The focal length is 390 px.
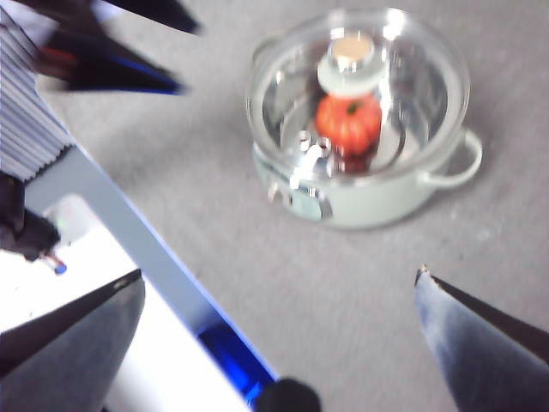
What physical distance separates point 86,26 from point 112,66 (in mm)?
29

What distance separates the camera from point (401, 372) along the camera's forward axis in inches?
16.66

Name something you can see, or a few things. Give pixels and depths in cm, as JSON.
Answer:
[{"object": "pot", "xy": [370, 196], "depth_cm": 40.1}, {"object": "orange pumpkin", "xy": [348, 122], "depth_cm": 44.2}]

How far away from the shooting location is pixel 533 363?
0.080 m

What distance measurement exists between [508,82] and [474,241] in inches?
9.78

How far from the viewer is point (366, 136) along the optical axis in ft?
1.464

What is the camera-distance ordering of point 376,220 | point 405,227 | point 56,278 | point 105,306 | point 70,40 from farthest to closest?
point 56,278, point 405,227, point 376,220, point 70,40, point 105,306

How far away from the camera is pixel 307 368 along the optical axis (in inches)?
17.37

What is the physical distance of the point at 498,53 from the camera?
1.881 ft

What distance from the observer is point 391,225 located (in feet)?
1.626

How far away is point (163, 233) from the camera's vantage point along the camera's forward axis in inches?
21.56

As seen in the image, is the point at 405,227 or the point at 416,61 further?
the point at 405,227

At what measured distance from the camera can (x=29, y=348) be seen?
7.9 centimetres

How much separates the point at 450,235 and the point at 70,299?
0.505 meters

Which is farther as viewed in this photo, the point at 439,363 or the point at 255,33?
the point at 255,33

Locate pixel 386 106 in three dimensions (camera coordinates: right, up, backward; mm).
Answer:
(142, 133, -523)

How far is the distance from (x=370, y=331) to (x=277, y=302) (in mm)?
115

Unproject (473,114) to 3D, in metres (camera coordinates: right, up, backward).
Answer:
(0.267, 0.125, -0.539)
